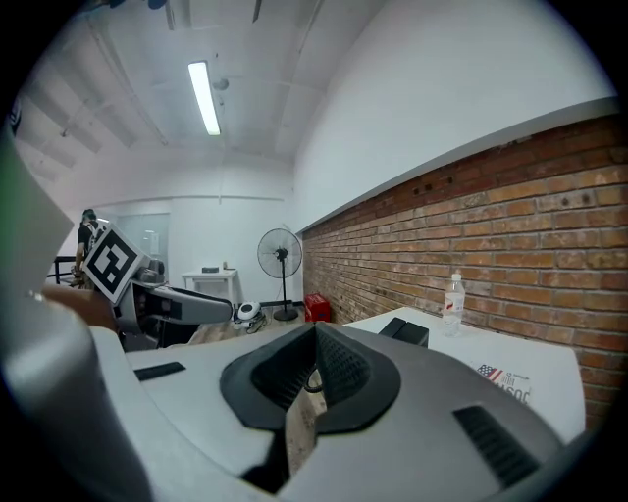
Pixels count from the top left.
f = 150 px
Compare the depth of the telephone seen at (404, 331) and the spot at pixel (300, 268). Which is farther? spot at pixel (300, 268)
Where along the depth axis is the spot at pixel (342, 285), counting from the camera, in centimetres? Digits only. 143
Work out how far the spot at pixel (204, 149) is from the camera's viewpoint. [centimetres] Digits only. 232
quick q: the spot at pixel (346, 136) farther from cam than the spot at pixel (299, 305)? no
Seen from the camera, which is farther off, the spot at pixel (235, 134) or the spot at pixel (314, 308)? spot at pixel (235, 134)
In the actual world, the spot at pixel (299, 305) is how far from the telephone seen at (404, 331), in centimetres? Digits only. 276
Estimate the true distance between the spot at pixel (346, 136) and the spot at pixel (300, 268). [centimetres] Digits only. 235
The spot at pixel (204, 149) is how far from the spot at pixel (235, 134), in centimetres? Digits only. 86
